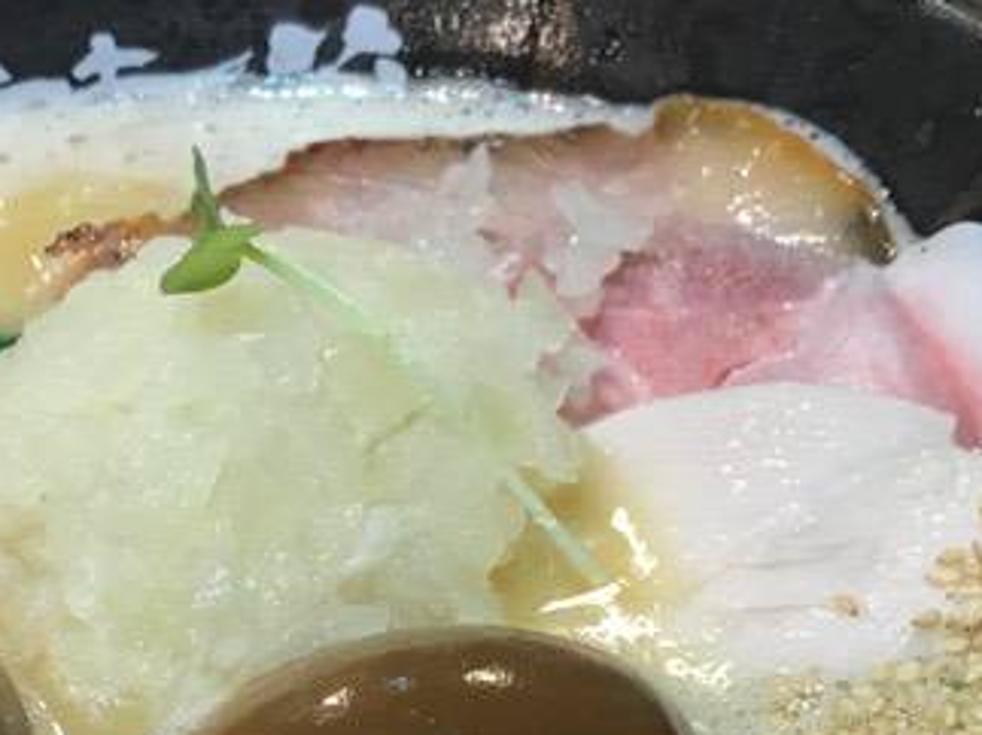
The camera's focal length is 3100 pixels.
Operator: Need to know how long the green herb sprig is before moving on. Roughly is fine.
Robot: 0.06 m
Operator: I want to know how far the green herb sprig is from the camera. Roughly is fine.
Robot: 0.33 m
